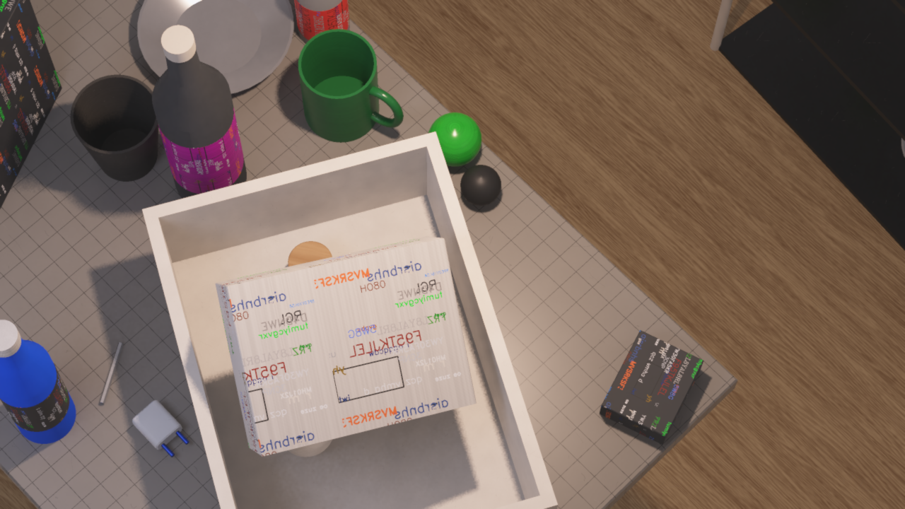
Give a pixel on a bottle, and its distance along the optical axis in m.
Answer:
[33,389], 1.907 m

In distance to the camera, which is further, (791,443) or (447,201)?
(791,443)

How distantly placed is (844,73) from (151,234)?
1.302m

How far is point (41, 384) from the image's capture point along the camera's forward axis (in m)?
1.911

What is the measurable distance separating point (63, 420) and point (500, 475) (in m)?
0.433

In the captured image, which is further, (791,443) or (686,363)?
(791,443)

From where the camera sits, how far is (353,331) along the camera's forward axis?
1.905 meters

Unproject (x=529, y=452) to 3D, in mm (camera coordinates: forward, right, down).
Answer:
(1915, 72, 186)

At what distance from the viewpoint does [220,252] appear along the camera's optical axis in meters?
2.116

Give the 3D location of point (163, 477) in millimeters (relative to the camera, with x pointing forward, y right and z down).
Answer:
(2027, -286, 221)

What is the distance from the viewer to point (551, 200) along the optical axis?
3155 mm

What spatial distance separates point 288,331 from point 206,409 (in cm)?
11.7

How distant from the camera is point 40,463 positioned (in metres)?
2.031

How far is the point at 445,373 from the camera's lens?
1.933m

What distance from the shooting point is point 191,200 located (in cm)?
201.1

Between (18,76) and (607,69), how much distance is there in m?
1.372

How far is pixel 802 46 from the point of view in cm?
325.0

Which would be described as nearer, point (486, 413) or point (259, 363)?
point (259, 363)
